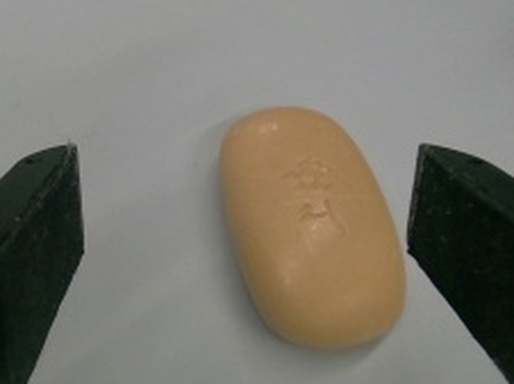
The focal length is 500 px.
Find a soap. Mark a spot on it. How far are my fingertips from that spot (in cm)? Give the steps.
Where the fingertips would meet: at (235, 180), depth: about 11.4 cm
Soap: at (310, 223), depth: about 16.4 cm
Forward = object depth - fingertip depth = 16.4 - 11.4 = 5.0 cm
Right of the fingertips: about 2.9 cm
Down from the fingertips: about 1.8 cm
Total distance = sqrt(forward^2 + right^2 + down^2) = sqrt(5.0^2 + 2.9^2 + 1.8^2) = 6.1 cm
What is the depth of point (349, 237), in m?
0.163
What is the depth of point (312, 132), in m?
0.186
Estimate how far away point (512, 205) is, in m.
0.076
